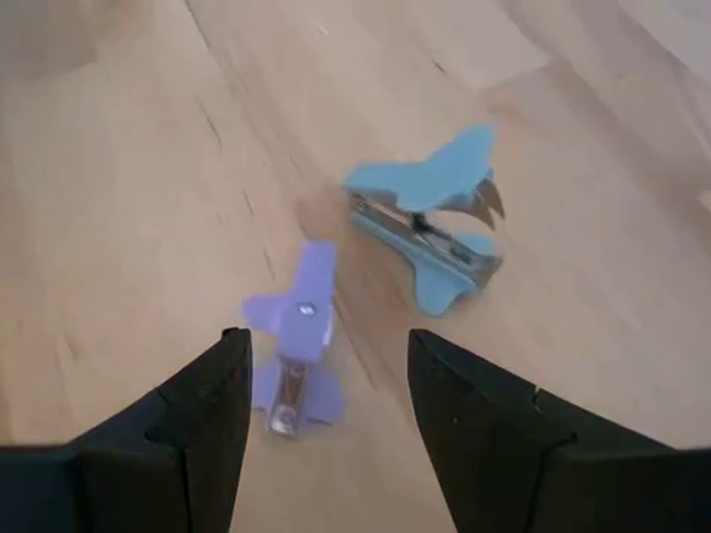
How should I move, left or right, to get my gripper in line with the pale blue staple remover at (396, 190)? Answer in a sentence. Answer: The pale blue staple remover at (396, 190) is positioned to the gripper's right.
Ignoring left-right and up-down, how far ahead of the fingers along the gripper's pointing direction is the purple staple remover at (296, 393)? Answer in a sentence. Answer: Counting only the direction the gripper points, the purple staple remover at (296, 393) is ahead of the jaw tips by 2.4 centimeters.
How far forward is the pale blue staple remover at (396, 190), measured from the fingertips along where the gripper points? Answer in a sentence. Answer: Measured along the approach axis, the fingertips are short of the pale blue staple remover at (396, 190) by 4.2 centimeters.
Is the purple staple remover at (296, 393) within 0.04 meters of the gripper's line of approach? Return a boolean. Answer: true
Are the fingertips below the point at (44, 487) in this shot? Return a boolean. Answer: False.
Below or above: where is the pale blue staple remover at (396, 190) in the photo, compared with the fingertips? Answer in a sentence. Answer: The pale blue staple remover at (396, 190) appears above the fingertips in the photo.
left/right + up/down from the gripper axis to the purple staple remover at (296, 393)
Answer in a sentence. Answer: The sideways and vertical offset from the gripper's axis to the purple staple remover at (296, 393) is 0.8 centimeters to the left and 2.7 centimeters down.
